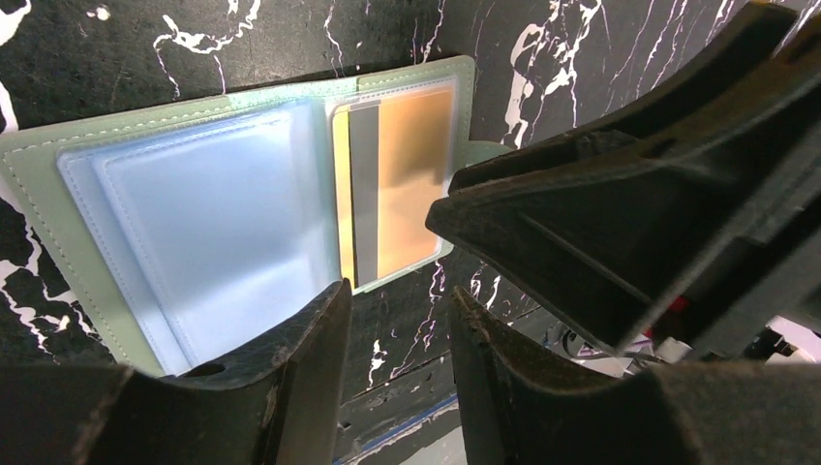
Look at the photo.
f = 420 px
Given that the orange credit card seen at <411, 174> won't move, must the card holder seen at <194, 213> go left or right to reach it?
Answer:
Right.
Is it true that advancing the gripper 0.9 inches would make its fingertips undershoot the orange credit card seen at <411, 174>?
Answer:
Yes.
